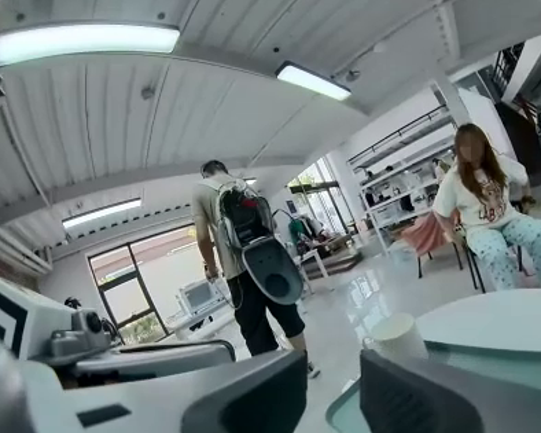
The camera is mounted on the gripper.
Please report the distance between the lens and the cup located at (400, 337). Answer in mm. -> 237 mm
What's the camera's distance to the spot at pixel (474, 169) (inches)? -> 33.1 in
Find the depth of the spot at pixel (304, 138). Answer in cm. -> 407.0 cm
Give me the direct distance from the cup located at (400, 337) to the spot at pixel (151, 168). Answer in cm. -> 362.9 cm
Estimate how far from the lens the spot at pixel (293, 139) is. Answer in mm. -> 4003 mm
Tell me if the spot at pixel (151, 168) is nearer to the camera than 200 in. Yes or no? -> yes
